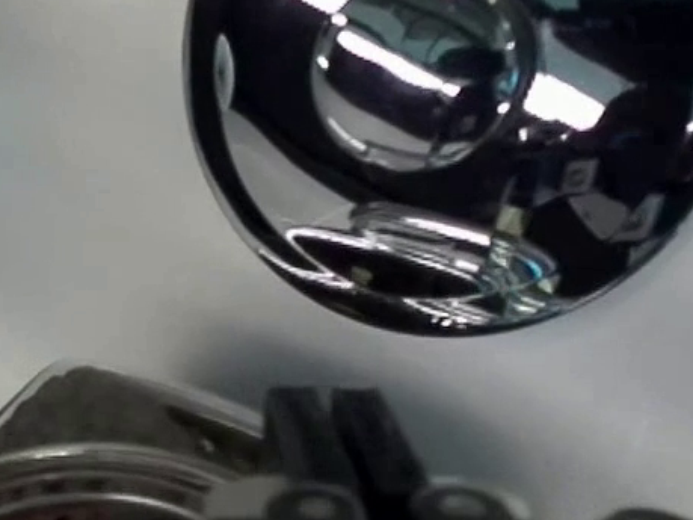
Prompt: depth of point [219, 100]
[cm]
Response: That's 28.8 centimetres.

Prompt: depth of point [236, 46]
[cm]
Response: That's 28.3 centimetres.

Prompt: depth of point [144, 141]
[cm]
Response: That's 31.3 centimetres.

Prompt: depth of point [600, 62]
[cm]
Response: That's 26.1 centimetres.

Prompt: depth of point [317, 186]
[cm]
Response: That's 28.4 centimetres.

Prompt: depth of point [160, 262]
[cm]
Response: That's 31.9 centimetres.

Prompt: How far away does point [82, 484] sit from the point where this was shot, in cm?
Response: Approximately 19.5 centimetres.

